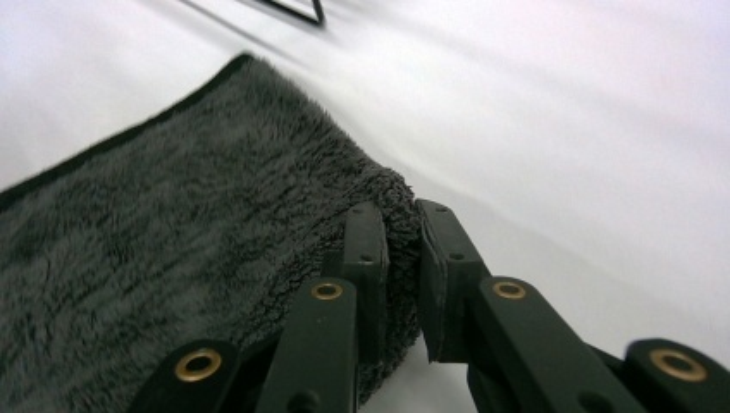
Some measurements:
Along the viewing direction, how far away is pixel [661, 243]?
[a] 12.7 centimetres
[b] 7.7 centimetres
[a]
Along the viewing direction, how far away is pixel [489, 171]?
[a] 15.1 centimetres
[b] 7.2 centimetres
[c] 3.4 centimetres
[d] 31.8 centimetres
[a]
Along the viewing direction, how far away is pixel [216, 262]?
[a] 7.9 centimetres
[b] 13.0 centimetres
[b]
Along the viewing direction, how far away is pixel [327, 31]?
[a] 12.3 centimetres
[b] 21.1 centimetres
[b]
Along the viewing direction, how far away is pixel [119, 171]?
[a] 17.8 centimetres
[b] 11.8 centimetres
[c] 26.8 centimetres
[a]
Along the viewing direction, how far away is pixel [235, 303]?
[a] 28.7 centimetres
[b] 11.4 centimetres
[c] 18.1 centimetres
[b]
